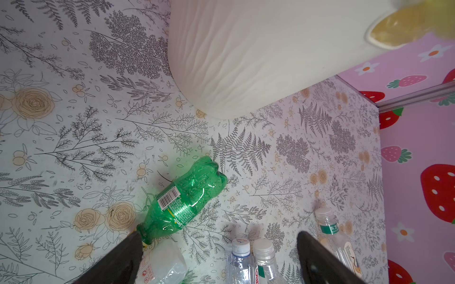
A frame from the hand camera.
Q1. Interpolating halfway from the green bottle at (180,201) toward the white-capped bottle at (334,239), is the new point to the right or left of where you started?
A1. Right.

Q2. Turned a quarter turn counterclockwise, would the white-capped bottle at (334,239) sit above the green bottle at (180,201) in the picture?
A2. Yes.

